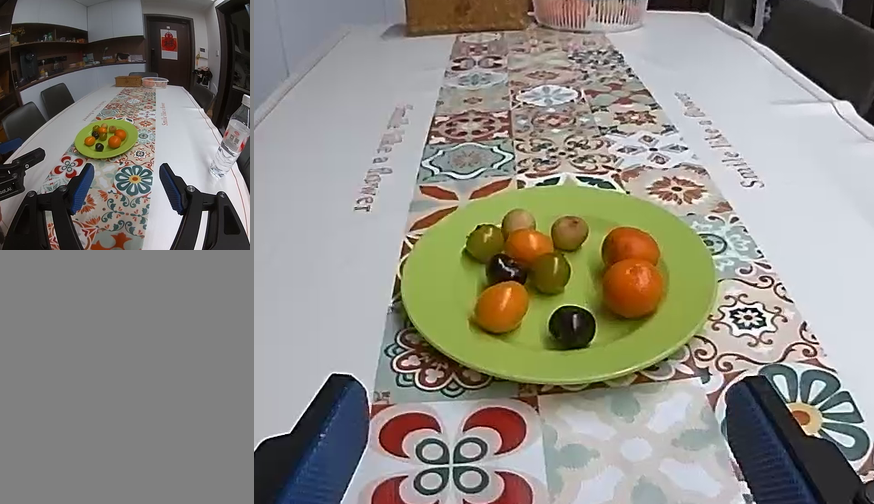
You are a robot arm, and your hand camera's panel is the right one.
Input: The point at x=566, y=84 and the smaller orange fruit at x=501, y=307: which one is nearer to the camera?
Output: the smaller orange fruit at x=501, y=307
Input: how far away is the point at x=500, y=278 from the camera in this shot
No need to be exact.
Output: 0.38 metres
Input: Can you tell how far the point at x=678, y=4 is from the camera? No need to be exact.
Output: 2.39 metres
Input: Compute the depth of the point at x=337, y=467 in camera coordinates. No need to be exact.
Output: 0.10 metres
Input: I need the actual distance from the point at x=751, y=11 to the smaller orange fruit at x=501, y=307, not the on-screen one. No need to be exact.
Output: 2.23 metres
